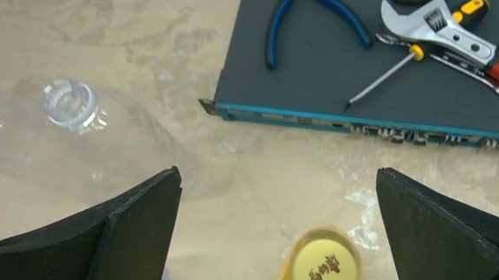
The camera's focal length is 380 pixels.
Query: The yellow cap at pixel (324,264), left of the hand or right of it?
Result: Right.
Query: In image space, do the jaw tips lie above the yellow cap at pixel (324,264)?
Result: Yes.
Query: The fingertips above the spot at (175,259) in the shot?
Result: Yes.
